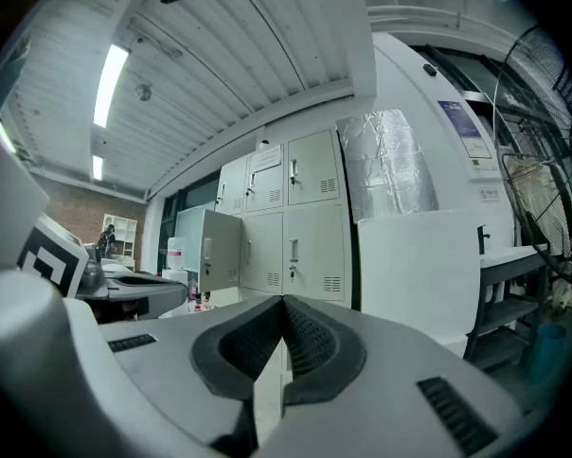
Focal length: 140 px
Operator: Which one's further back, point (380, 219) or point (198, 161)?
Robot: Point (198, 161)
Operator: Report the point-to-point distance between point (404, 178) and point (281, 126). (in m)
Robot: 1.47 m
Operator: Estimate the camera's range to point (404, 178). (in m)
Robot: 0.57 m
